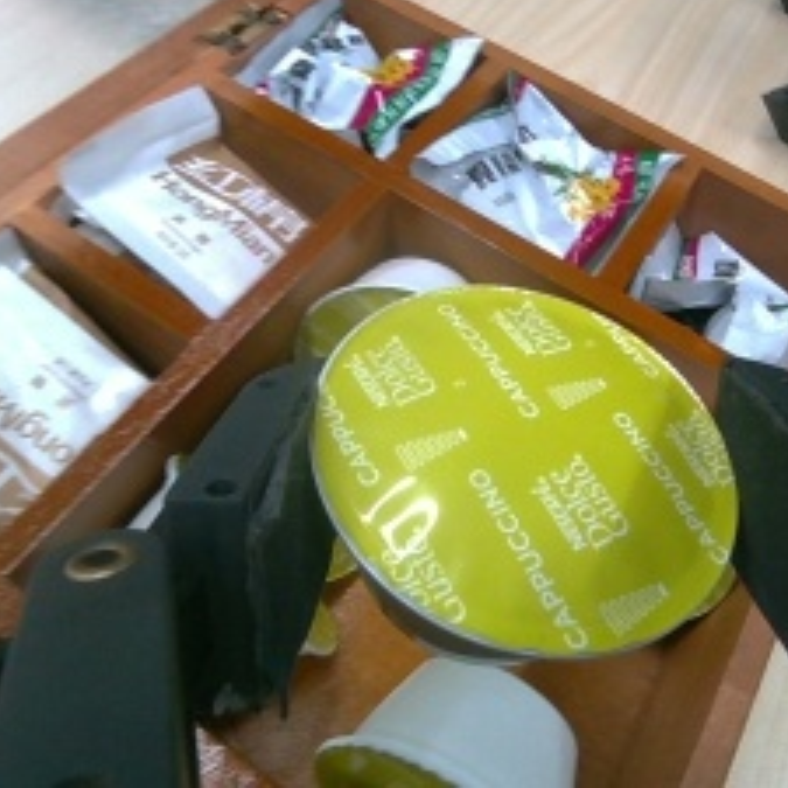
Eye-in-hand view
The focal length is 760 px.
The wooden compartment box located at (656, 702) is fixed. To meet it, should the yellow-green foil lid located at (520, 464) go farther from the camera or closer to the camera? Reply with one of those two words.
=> Farther.
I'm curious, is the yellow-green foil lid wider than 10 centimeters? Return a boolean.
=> False
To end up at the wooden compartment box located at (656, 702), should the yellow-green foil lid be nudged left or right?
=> Right.
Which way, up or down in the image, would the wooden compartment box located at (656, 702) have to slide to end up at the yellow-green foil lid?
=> Up.
